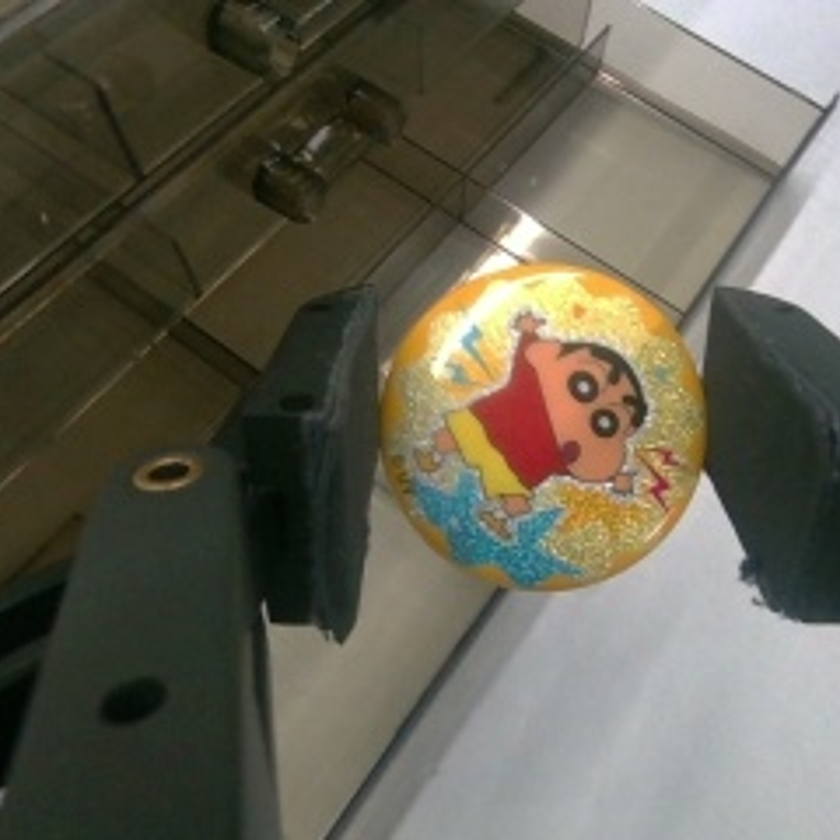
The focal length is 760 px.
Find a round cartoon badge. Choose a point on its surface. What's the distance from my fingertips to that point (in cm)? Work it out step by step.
Where the fingertips would meet: pixel (527, 387), depth ≈ 10.8 cm
Round cartoon badge: pixel (540, 407), depth ≈ 9.2 cm
Forward = object depth - fingertip depth = 9.2 - 10.8 = -1.6 cm
Right of the fingertips ≈ 0.1 cm
Down from the fingertips ≈ 0.3 cm
Straight-line distance = √(forward² + right² + down²) = √((-1.6)² + 0.1² + 0.3²) = 1.6 cm
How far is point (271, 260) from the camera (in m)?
0.191
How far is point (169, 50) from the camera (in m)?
0.108
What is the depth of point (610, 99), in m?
0.233
